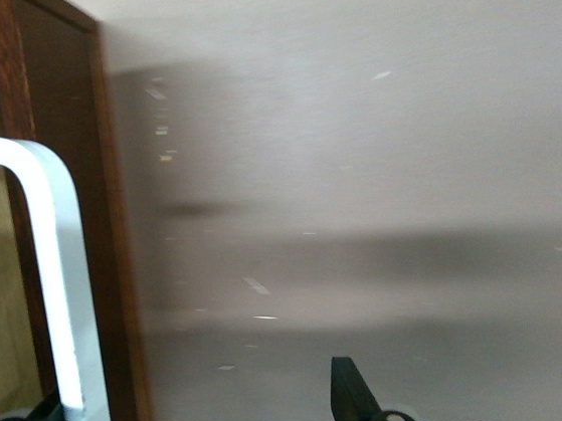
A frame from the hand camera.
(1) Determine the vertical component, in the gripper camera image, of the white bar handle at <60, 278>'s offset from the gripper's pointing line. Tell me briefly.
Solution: Moving 5.1 cm up aligns it.
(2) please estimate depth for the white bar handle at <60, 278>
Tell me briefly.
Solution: About 11.0 cm.
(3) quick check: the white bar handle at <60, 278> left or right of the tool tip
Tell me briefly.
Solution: I'm going with left.
